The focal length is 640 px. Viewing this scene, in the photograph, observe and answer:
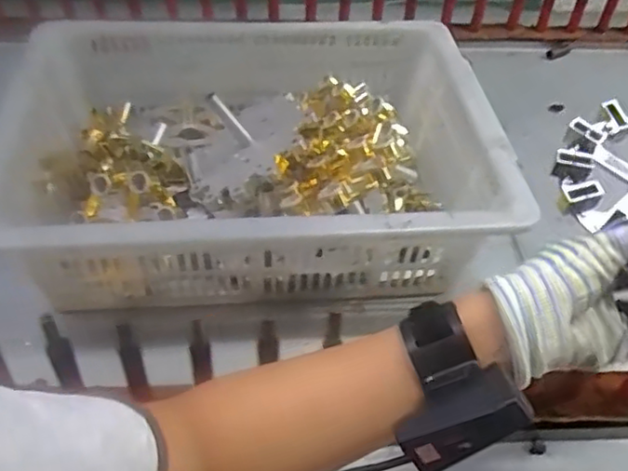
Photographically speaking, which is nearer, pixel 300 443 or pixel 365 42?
pixel 300 443

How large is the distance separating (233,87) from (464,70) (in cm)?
28.6

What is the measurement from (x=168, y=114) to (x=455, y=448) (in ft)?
1.886

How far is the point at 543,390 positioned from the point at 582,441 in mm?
54

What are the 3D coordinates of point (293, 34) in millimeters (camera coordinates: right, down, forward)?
(-25, -247, 780)

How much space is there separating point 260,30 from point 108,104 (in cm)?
20.7

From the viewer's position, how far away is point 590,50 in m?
1.019

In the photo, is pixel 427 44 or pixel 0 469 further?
pixel 427 44

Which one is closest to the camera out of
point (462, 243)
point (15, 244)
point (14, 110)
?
point (15, 244)

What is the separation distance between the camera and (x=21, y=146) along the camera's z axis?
631mm

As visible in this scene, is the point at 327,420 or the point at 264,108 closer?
the point at 327,420

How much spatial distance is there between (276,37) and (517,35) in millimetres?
449

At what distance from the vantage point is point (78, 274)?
1.890 feet

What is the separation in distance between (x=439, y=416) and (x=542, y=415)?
24.9 cm

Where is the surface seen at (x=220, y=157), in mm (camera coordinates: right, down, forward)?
(-96, -80, 656)

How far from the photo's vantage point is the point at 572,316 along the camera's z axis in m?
0.386

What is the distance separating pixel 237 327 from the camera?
0.631 m

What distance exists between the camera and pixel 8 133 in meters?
0.649

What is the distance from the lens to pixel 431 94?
76.8cm

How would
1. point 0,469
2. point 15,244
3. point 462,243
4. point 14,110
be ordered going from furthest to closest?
point 14,110 > point 462,243 > point 15,244 > point 0,469

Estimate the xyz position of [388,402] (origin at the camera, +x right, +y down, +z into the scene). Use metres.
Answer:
(0.043, 0.097, 0.378)

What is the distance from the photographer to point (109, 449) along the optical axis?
29.6cm

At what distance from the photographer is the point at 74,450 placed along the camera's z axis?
28.0cm
